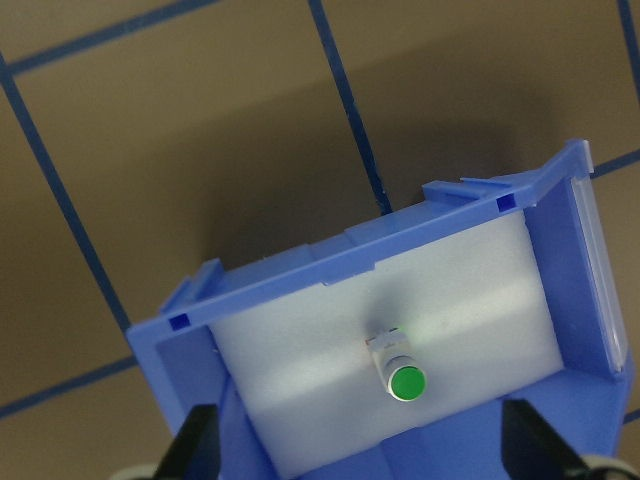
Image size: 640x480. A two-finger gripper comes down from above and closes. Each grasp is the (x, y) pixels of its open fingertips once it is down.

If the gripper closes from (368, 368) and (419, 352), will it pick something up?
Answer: Yes

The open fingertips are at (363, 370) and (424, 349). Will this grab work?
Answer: Yes

